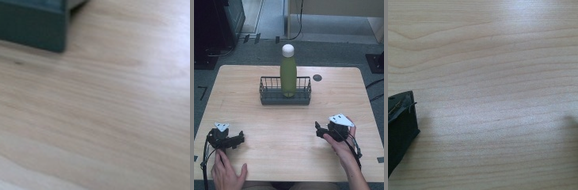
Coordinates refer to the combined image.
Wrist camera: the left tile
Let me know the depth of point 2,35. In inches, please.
9 in

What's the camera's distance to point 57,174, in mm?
169 mm

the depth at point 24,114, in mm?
195 mm

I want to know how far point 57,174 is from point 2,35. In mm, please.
129 mm

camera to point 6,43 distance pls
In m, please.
0.24 m

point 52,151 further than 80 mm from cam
yes

